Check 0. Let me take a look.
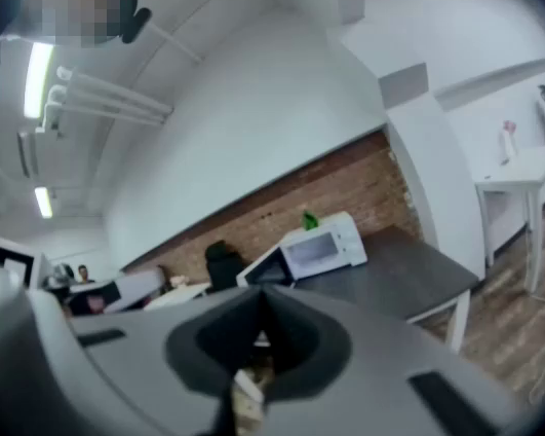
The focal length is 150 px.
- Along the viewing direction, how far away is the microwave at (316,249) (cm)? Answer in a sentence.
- The camera is separated from the microwave at (316,249) by 107.5 cm.
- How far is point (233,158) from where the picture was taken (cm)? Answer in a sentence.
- The depth at point (233,158) is 119.4 cm.
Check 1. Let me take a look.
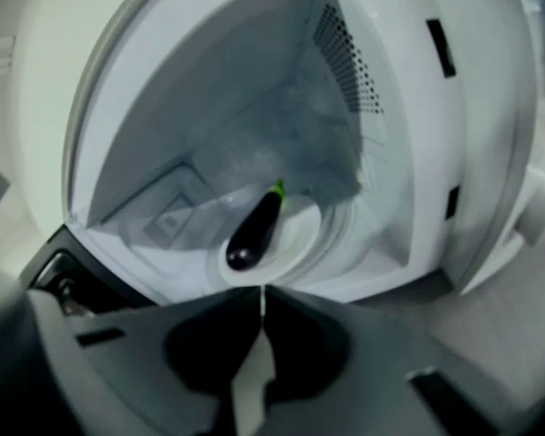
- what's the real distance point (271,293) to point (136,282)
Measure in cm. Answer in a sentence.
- The straight-line distance between point (271,293) and point (136,282) is 18.8 cm.
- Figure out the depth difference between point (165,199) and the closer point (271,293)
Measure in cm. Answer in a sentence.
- Along the viewing axis, point (165,199) lies beyond point (271,293) by 16.6 cm.
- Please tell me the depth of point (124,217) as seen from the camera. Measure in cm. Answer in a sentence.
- The z-distance from the camera to point (124,217) is 16.5 cm.
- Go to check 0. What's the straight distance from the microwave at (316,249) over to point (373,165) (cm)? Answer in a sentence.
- Taking depth into account, the microwave at (316,249) and point (373,165) are 72.3 cm apart.
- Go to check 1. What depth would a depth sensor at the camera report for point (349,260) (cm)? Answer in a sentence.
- The distance from the camera to point (349,260) comes out to 12.8 cm.
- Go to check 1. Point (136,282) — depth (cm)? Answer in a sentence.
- The distance between the lens and point (136,282) is 15.0 cm.
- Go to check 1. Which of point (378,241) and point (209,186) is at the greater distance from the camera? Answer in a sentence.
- Depth comparison of point (378,241) and point (209,186): the farther is point (209,186).
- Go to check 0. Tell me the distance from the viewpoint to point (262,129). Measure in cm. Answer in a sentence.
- Relative to the camera, point (262,129) sits at a depth of 107.3 cm.
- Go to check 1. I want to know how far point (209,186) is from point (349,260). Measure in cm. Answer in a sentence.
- The segment joining point (209,186) and point (349,260) has a length of 34.3 cm.
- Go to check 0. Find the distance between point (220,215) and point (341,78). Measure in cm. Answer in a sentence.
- A string stretched from point (220,215) to point (341,78) would measure 153.2 cm.
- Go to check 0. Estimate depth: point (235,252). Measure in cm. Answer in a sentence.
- The depth at point (235,252) is 134.6 cm.
